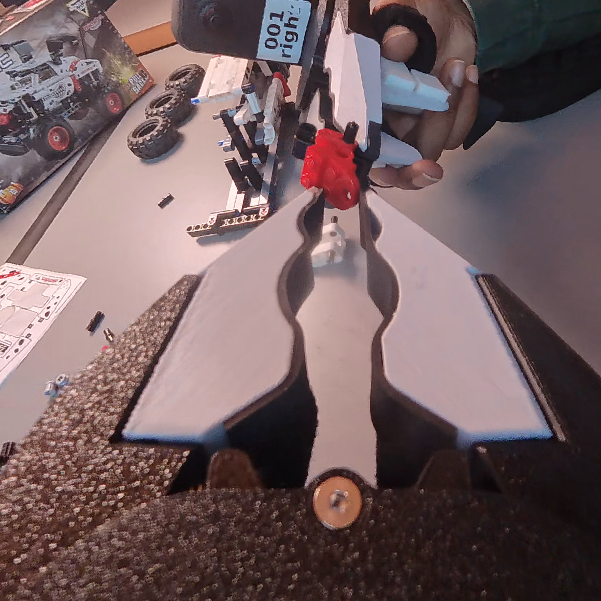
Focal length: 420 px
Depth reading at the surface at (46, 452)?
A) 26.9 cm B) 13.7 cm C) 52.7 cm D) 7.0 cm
D
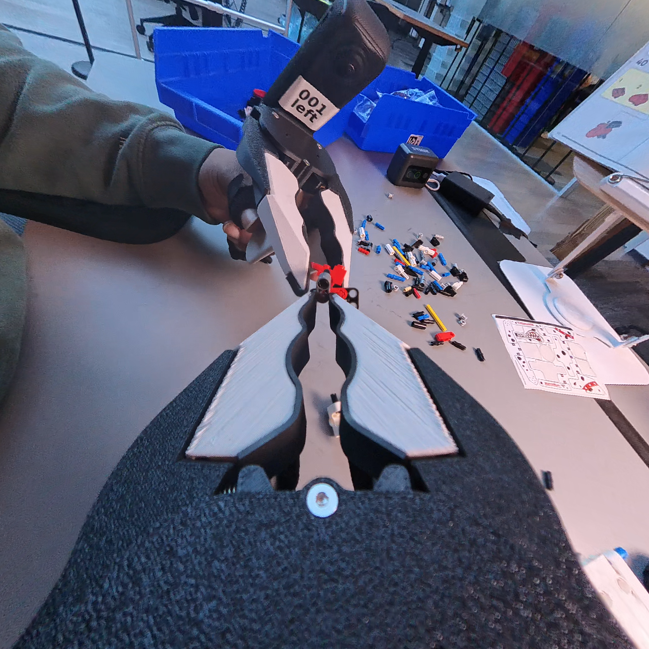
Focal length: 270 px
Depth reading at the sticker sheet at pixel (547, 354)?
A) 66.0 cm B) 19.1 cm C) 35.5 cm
C
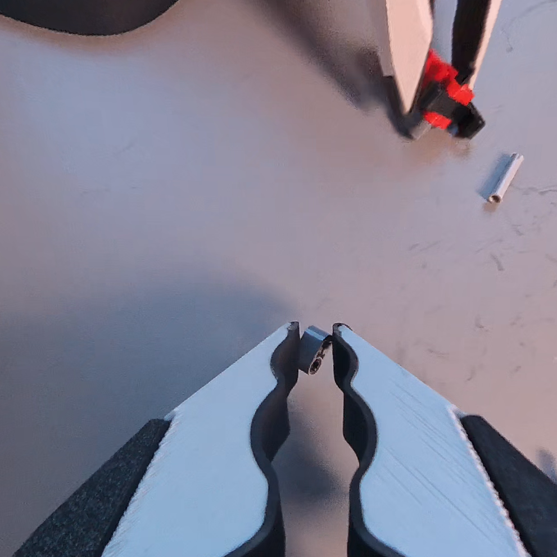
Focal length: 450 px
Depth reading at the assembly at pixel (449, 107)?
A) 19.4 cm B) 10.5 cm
A
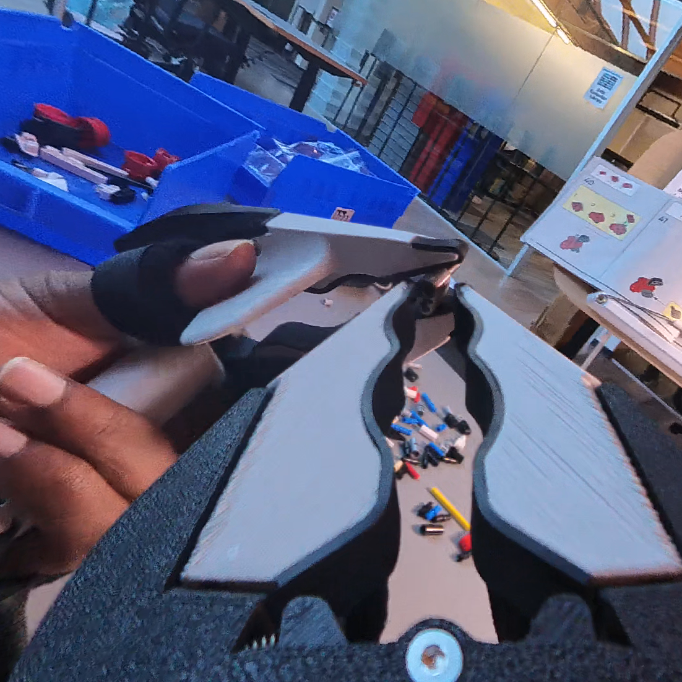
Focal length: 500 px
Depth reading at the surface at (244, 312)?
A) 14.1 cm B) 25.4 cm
A
